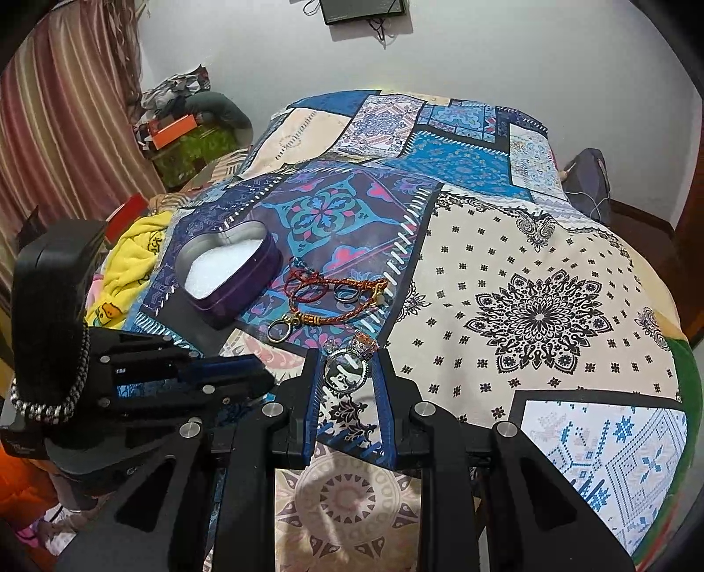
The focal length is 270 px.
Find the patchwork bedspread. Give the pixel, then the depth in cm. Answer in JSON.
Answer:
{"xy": [527, 308], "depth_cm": 16.4}

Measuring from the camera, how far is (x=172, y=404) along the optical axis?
0.355 ft

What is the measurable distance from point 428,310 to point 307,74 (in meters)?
1.575

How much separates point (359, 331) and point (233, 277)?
10.5cm

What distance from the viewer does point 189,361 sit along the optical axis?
151 mm

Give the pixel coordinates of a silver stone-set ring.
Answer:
(346,373)

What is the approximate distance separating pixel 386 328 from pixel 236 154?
114.7 cm

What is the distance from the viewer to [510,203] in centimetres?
24.7

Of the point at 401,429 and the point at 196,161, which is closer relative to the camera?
the point at 401,429

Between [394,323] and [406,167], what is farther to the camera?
[406,167]

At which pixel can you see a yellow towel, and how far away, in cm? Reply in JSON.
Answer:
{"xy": [131, 264], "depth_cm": 45.2}

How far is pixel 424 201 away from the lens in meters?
0.251

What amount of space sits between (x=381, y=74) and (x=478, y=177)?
1.113 metres

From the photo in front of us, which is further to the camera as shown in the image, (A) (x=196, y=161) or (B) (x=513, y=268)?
(A) (x=196, y=161)

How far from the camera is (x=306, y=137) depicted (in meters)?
0.590

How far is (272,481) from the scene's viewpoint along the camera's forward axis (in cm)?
5.7

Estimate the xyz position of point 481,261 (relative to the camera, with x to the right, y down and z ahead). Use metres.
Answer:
(0.117, -0.025, 0.209)

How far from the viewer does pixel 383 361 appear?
108mm

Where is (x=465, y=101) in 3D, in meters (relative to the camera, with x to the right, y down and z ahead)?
(0.346, -0.534, 0.569)

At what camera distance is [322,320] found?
0.199 metres
